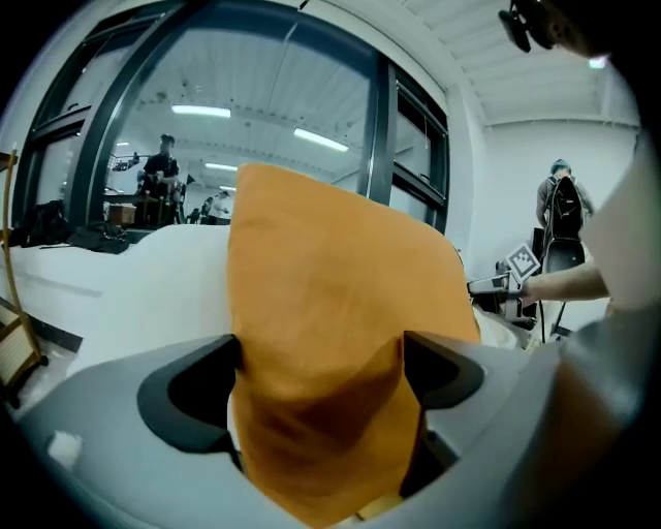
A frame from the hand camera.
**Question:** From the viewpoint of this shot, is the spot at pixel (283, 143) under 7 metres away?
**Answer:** Yes

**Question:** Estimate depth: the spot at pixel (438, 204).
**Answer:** 1.25 metres

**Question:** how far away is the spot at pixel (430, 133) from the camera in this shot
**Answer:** 1.16 metres

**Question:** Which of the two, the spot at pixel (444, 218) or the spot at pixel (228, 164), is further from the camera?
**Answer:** The spot at pixel (228, 164)

